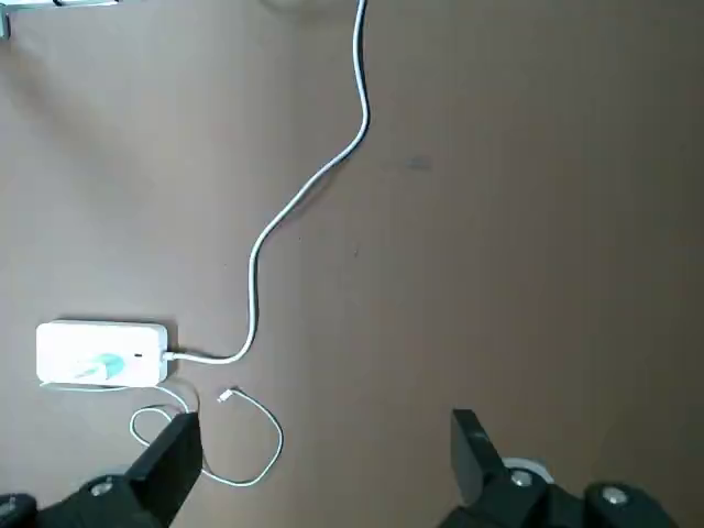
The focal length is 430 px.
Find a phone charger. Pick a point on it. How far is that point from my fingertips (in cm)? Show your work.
Where the fingertips would meet: pixel (330, 415), depth ~ 15.6 cm
Phone charger: pixel (84, 352), depth ~ 61.3 cm
Forward = object depth - fingertip depth = 61.3 - 15.6 = 45.7 cm
Right of the fingertips ~ -38.2 cm
Down from the fingertips ~ 7.1 cm
Distance = sqrt(forward**2 + right**2 + down**2) = sqrt(45.7**2 + (-38.2)**2 + 7.1**2) = 60.0 cm
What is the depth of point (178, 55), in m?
0.609
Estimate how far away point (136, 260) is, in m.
0.630
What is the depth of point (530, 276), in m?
0.616
